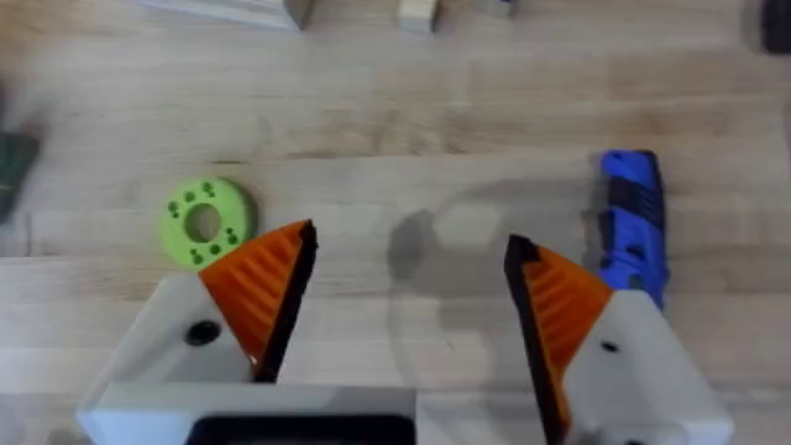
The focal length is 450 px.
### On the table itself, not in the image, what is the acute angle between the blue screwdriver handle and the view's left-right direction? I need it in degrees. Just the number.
86

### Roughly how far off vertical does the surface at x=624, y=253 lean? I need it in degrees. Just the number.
71

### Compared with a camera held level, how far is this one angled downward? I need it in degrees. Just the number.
83

